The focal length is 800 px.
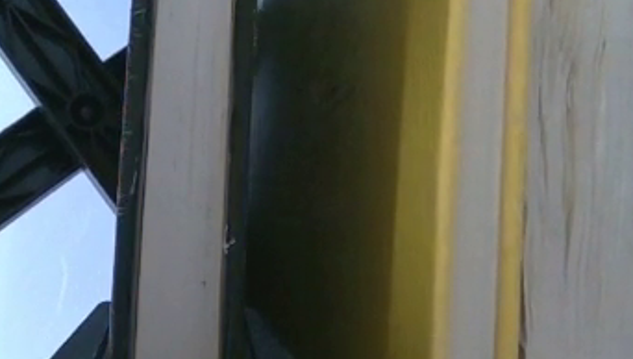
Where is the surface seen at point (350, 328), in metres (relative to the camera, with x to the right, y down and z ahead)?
(0.005, 0.023, 0.124)

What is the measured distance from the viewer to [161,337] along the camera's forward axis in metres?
0.101

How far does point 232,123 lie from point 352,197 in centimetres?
2.9

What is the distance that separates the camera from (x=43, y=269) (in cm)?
67.3

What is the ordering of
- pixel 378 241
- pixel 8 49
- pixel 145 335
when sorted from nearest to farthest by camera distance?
pixel 145 335
pixel 378 241
pixel 8 49

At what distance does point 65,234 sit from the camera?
0.684m

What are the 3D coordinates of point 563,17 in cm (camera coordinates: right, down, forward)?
(3.5, -2.3, 12.5)

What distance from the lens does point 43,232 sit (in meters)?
0.678

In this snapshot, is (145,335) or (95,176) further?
(95,176)

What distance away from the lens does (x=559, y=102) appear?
0.405 ft

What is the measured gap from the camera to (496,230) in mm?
113

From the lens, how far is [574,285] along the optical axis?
120 millimetres

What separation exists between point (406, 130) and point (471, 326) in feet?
0.097

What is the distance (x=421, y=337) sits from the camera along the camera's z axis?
108 mm

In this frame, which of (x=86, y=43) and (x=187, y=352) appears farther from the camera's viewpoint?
(x=86, y=43)

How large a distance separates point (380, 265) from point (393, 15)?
3.9 centimetres

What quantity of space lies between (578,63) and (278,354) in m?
0.061

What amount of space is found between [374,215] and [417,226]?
12 mm

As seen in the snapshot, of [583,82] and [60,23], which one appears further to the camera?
[60,23]

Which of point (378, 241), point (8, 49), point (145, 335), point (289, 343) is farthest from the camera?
point (8, 49)

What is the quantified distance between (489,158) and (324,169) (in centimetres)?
3.5

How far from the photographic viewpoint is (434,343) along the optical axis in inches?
4.20

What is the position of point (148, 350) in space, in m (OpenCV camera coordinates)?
(-0.021, 0.022, 0.100)
